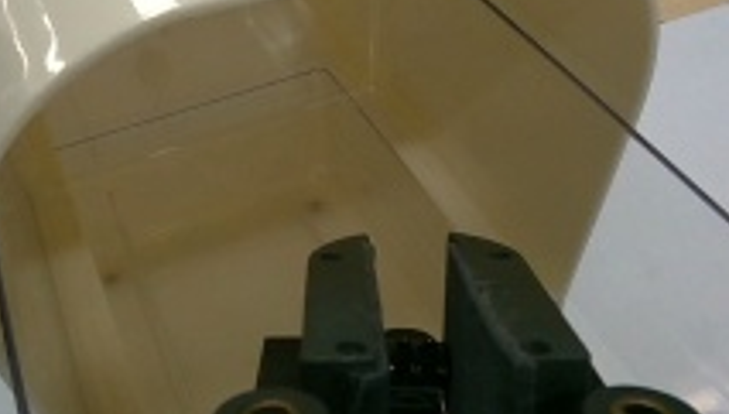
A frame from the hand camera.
Input: I wonder if the small black knob located at (412, 357) is further away from the camera than the surface at (682, 213). True or false?
Output: False
Input: Could you estimate how far the surface at (723, 350) is from the camera?
Output: 143 millimetres
Input: Check whether the distance from the camera to the surface at (258, 405) is below 30 millimetres. True or false?
Output: False
Input: Depth of the surface at (521, 141) from the viewer?
Output: 188 millimetres
